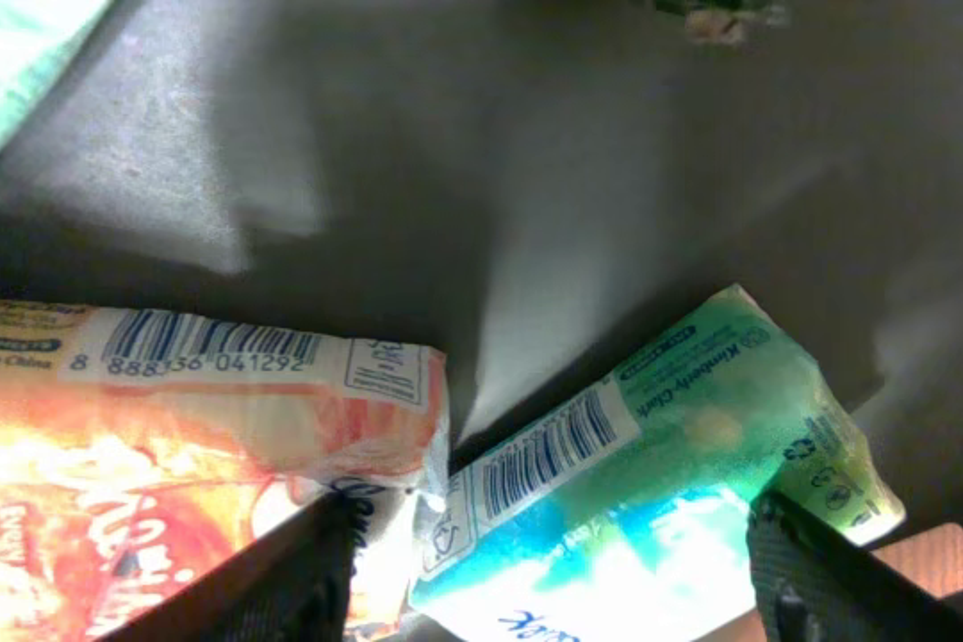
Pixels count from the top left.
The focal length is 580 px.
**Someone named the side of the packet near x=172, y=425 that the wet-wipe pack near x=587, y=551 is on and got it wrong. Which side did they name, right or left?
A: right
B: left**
B

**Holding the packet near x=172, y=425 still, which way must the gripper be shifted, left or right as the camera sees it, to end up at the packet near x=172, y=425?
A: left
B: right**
A

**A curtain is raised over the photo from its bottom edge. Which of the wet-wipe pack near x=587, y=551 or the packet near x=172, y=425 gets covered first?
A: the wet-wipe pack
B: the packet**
A

